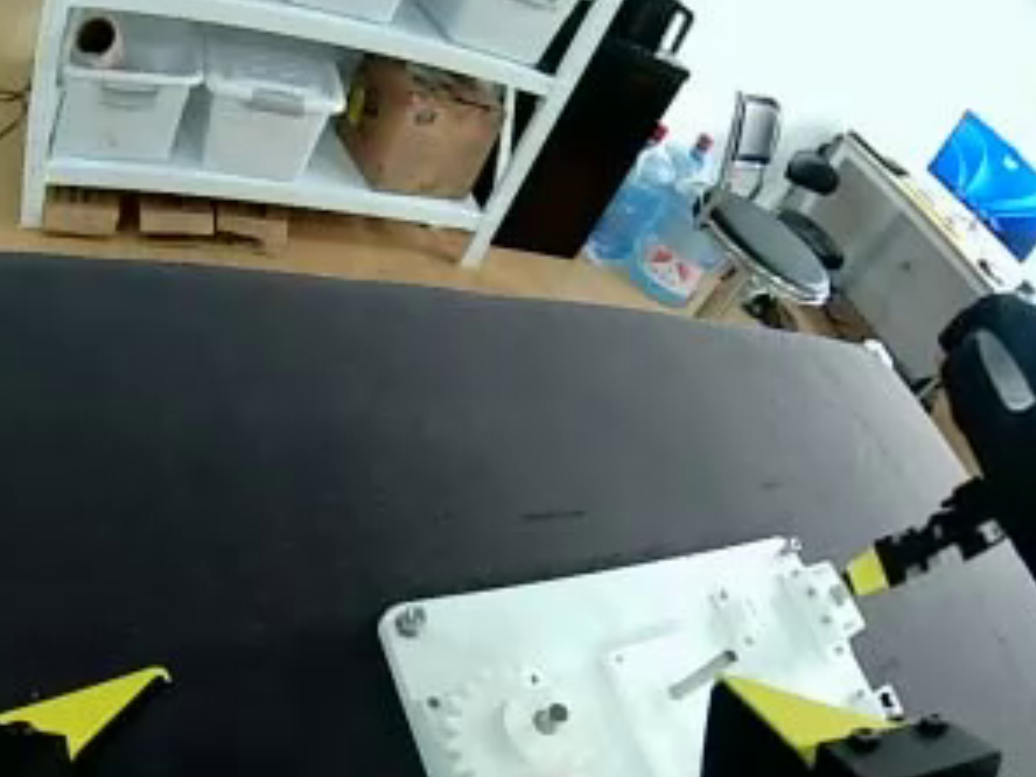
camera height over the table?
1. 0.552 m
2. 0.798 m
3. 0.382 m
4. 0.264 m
4.
